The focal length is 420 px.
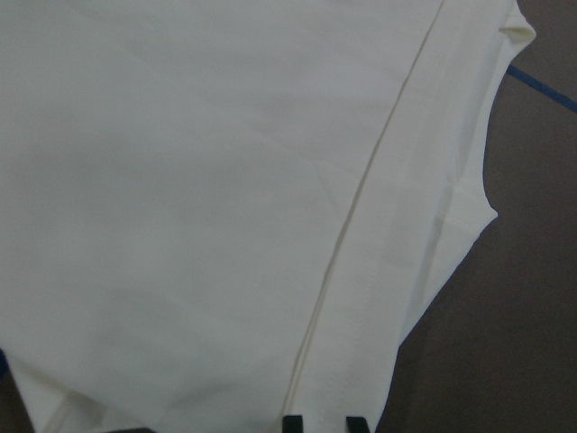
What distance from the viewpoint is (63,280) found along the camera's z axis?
175mm

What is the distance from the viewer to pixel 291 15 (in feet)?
0.876

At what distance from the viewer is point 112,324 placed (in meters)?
0.170

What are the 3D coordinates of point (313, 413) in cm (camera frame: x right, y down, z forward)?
(1.0, 8.1, 16.9)

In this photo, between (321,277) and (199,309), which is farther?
(321,277)

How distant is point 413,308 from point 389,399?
4.5 cm

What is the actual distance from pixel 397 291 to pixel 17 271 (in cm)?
16.8

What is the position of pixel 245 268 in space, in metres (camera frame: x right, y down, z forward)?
(-0.021, 0.025, 0.197)

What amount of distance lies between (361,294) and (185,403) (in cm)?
9.0

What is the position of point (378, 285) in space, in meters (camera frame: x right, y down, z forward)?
(0.043, 0.034, 0.201)

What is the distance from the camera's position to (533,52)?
32.4 centimetres

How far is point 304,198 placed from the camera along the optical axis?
0.220 meters

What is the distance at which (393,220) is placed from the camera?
222 millimetres

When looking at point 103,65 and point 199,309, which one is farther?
point 103,65

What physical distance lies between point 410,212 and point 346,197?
0.036 meters

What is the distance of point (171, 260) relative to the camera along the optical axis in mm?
189

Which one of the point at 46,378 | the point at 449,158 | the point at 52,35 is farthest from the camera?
the point at 449,158

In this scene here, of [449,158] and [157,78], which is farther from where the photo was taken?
[449,158]

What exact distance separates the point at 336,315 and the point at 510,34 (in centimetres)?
27.4

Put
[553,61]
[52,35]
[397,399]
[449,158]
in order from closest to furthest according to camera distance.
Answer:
[397,399] → [52,35] → [449,158] → [553,61]

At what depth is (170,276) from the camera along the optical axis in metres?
0.185

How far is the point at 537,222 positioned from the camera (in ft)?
0.845

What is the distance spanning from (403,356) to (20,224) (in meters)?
0.186
